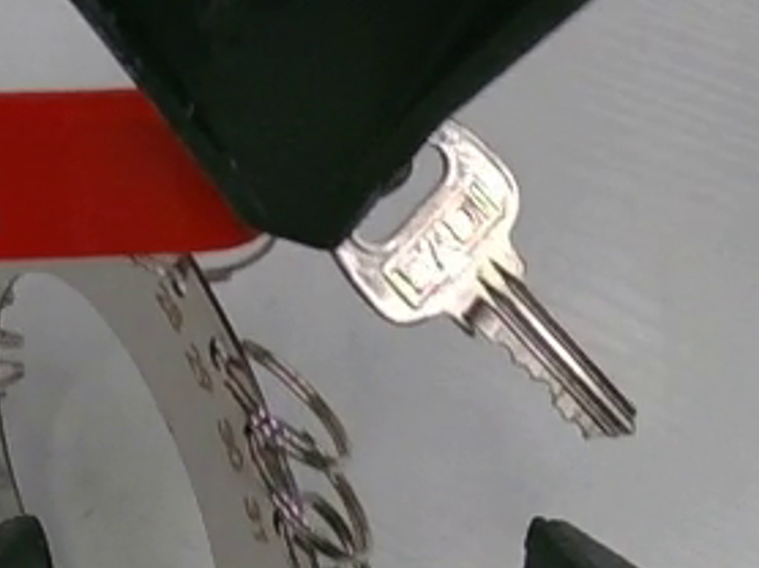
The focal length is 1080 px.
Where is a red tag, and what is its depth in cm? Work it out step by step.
Position in the image: (64, 173)
Edges: (60, 94), (65, 257)
Size in the image = √((65 − 60)² + (257 − 94)²) = 163 px
Real size ≈ 1.8 cm
Depth = focal length × real size ÷ size in the image = 1080 × 1.8 ÷ 163 = 11.9 cm
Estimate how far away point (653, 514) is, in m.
0.236
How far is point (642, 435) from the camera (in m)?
0.240
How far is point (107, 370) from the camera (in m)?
0.259
